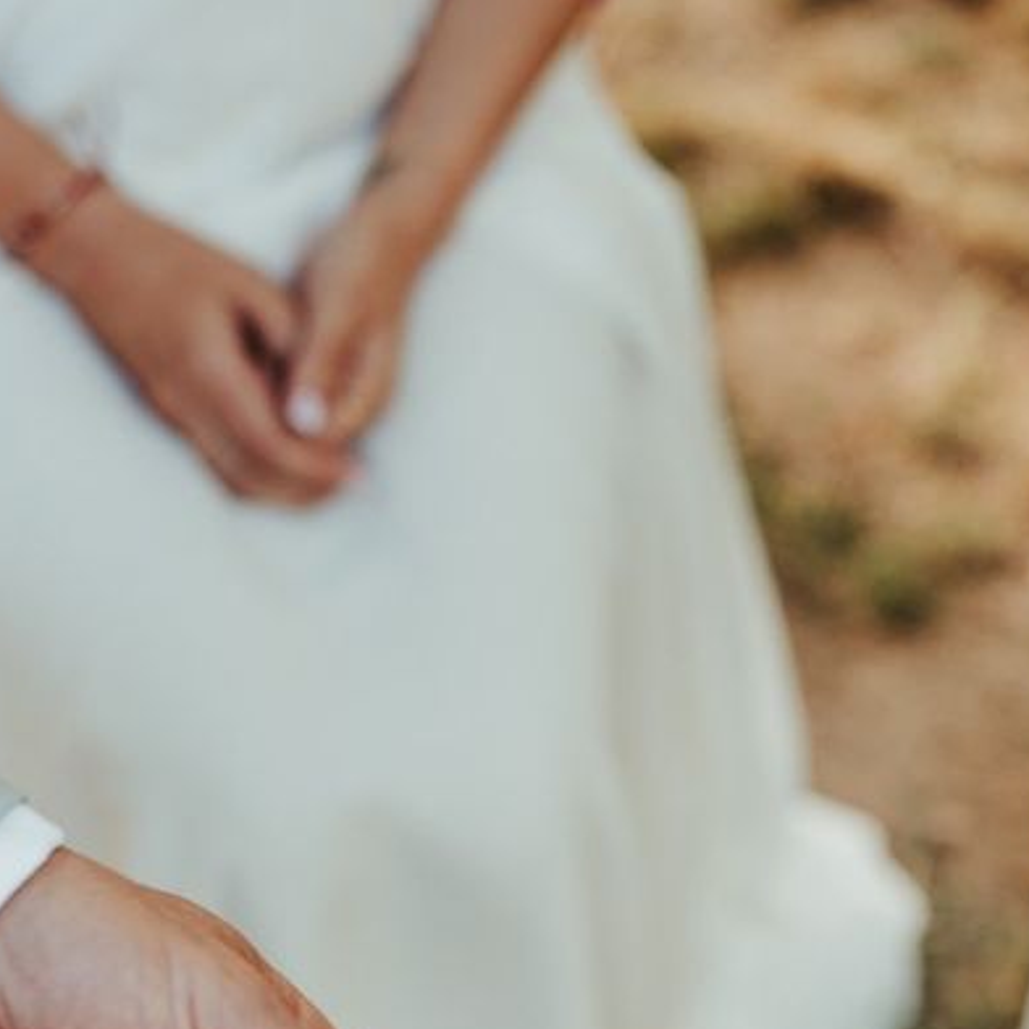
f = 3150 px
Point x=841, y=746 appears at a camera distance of 2.11 m.
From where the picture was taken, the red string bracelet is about 1.50 m away.
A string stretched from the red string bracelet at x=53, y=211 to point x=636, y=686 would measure 0.39 m.
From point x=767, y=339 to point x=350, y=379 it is 0.85 m.
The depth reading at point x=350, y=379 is 1.53 m.
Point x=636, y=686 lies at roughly 1.66 m from the camera.
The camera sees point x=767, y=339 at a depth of 2.34 m.
